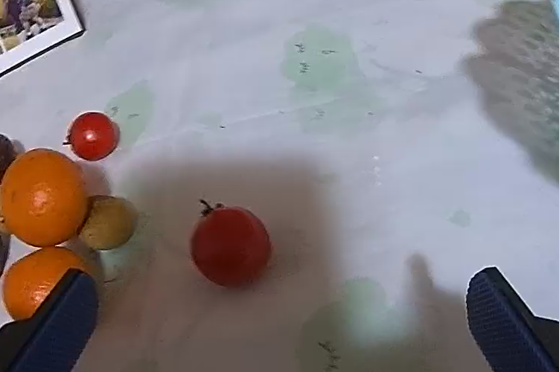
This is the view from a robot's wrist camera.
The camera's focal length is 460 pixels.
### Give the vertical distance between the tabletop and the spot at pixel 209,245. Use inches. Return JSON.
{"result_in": 0.8}

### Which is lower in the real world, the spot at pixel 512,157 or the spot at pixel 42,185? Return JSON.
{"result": "spot at pixel 512,157"}

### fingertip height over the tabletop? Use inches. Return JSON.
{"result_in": 1.2}

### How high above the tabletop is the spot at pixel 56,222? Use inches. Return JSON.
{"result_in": 1.4}

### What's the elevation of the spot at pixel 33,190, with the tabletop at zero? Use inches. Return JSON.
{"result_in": 1.9}

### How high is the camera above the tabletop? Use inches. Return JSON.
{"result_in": 5.5}

